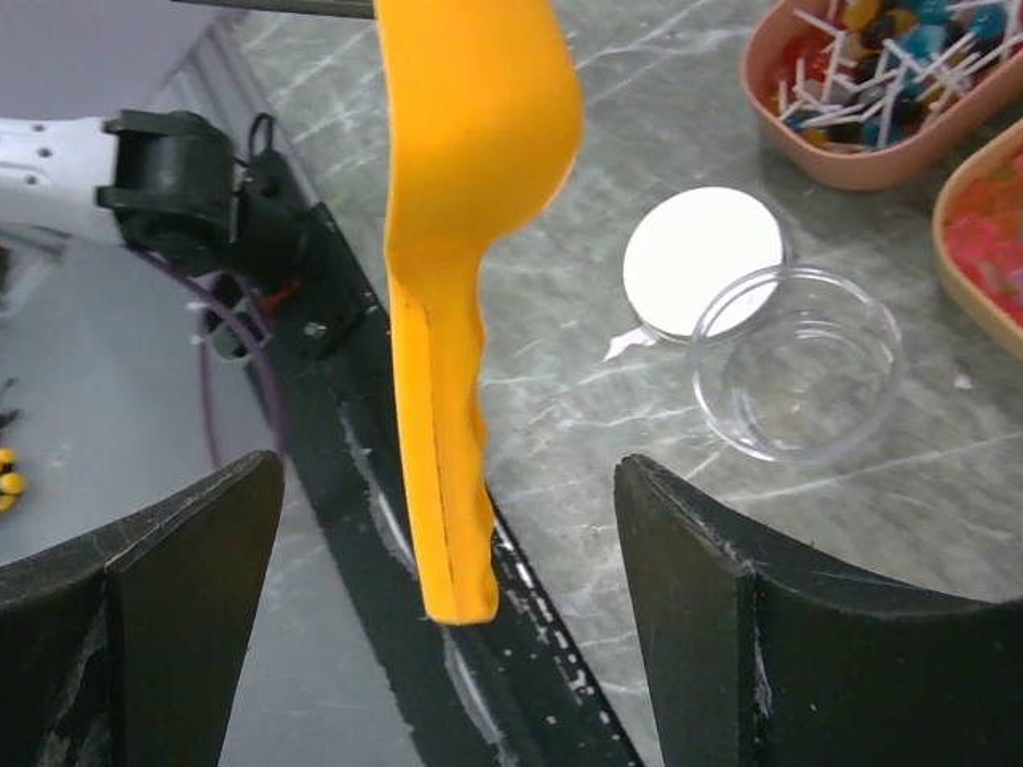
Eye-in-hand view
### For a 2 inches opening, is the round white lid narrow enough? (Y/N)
N

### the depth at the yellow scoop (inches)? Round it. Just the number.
6

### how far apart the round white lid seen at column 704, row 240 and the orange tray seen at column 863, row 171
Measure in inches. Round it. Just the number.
3

